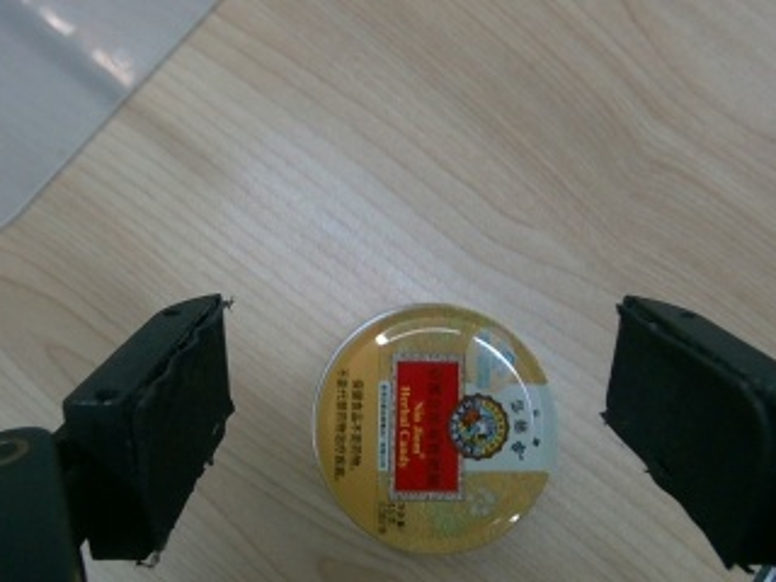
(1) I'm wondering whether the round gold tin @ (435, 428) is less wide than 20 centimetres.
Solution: Yes
